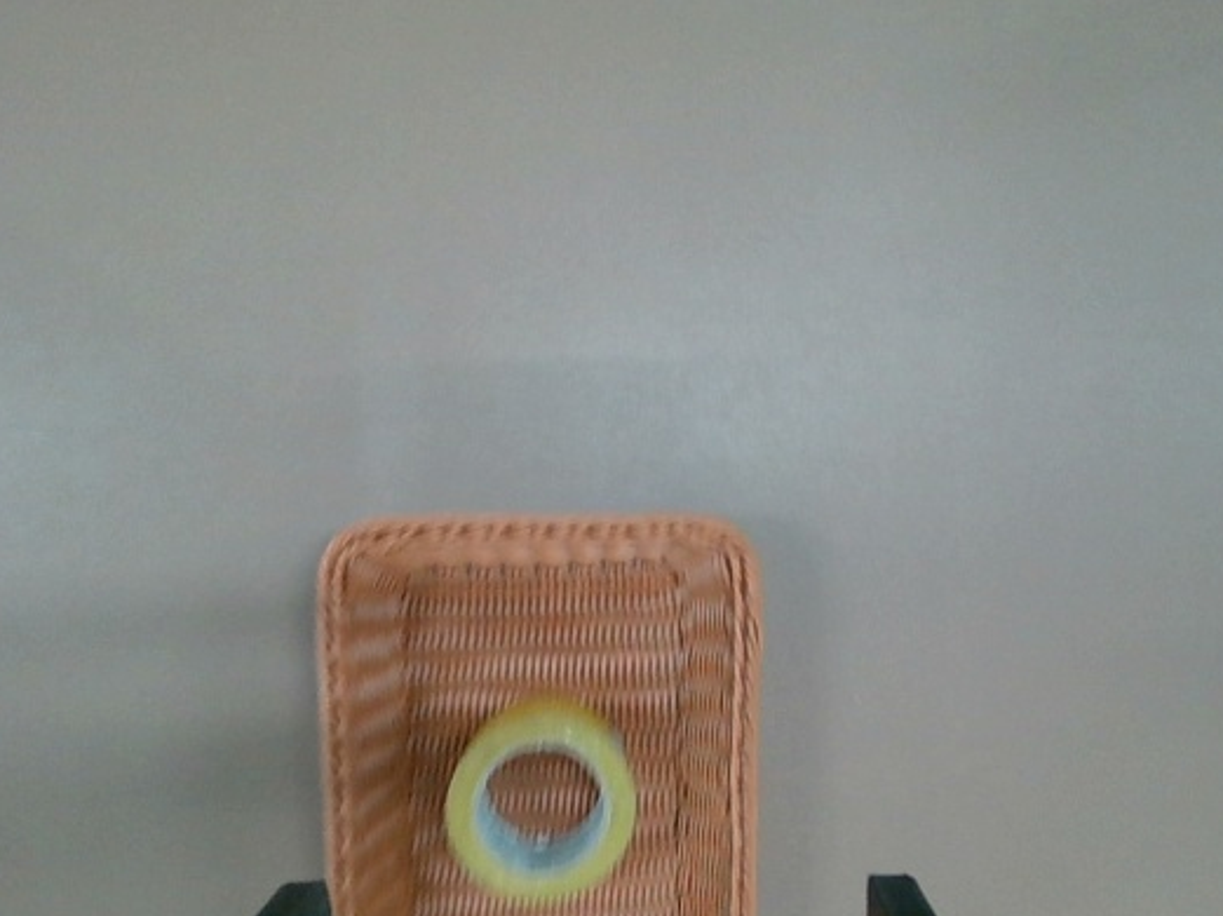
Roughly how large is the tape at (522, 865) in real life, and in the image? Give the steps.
Real span ≈ 12.2 cm
Edges: (541, 698), (541, 900)
Span in the image = 900 − 698 = 202 px
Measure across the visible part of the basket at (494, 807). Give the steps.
Real span ≈ 24.2 cm
Edges: (328, 809), (753, 805)
Span in the image = √((753 − 328)² + (809 − 805)²) = 425 px
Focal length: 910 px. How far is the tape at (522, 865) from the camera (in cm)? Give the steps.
Depth = focal length × real span ÷ span in the image = 910 × 12.2 ÷ 202 = 55.0 cm
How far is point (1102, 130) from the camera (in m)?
0.56
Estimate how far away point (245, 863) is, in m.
0.56
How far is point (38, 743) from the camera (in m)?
0.55
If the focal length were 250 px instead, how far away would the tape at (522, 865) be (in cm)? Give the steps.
Depth = focal length × real span ÷ span in the image = 250 × 12.2 ÷ 202 = 15.1 cm
